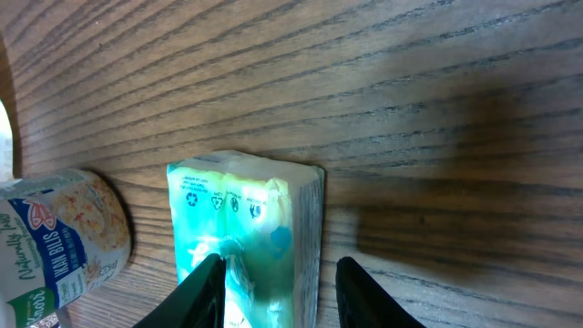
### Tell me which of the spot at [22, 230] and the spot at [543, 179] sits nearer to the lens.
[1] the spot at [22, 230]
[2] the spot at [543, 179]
2

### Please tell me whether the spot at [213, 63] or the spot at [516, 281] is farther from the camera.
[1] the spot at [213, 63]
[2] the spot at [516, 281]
1

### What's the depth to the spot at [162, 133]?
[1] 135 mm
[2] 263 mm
1

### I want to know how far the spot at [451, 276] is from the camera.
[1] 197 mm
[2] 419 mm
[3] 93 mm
3

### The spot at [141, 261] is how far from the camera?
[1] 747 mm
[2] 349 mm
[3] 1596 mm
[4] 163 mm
4

